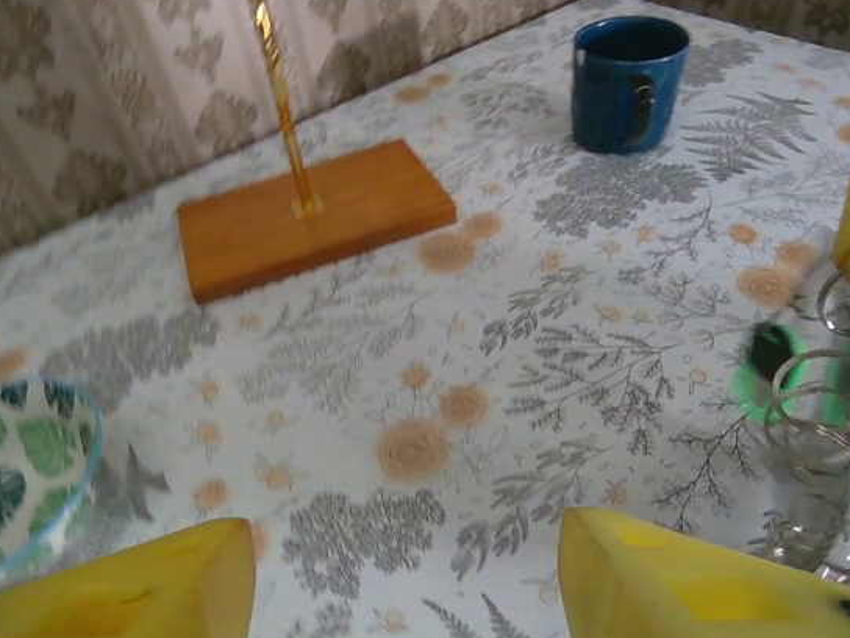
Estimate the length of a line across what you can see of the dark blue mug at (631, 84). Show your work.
Real span ≈ 8.1 cm
Endpoints: (573, 83), (677, 86)
Span in pixels = sqrt((677 - 573)^2 + (86 - 83)^2) = 104 px
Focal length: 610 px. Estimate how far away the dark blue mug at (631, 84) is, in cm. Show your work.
Depth = focal length * real span / span in pixels = 610 * 8.1 / 104 = 47.5 cm
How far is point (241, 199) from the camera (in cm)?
51.9
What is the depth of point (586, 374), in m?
0.368
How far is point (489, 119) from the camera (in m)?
0.594
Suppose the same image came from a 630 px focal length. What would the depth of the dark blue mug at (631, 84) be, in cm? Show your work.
Depth = focal length * real span / span in pixels = 630 * 8.1 / 104 = 49.1 cm
